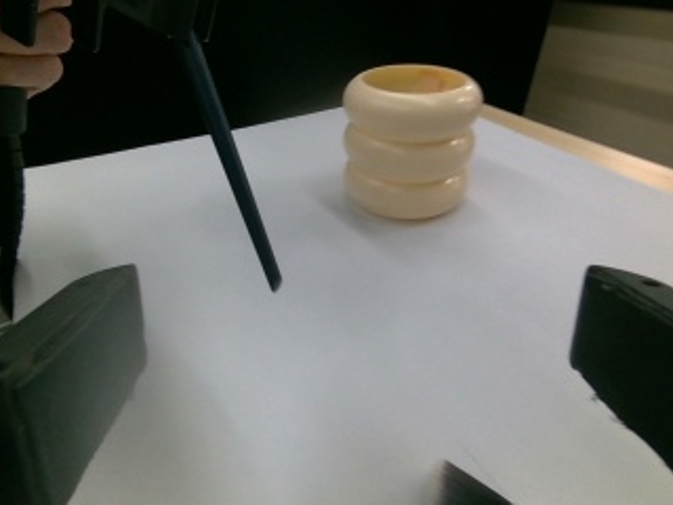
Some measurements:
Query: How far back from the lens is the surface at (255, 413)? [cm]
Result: 22.3
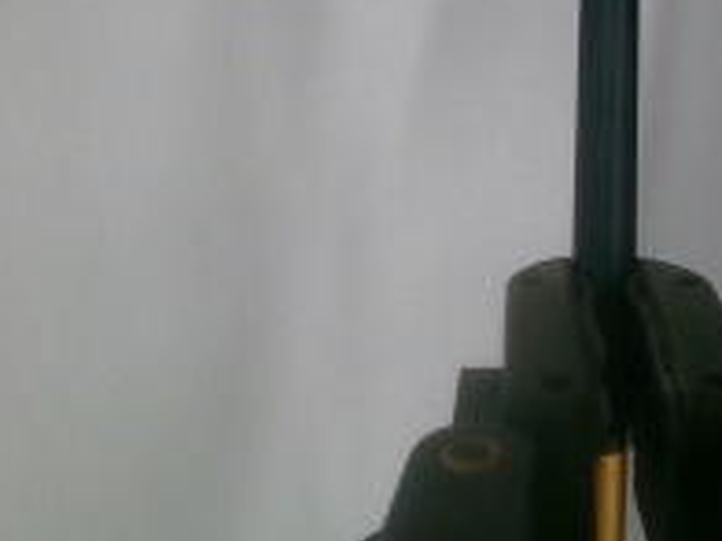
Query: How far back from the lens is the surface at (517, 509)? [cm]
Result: 6.1
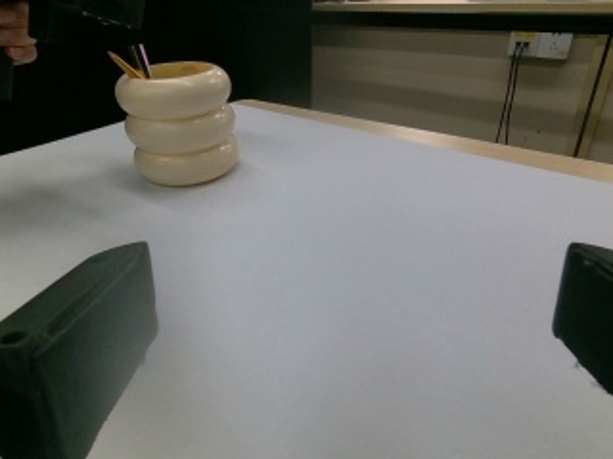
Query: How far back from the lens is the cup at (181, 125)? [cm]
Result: 36.7
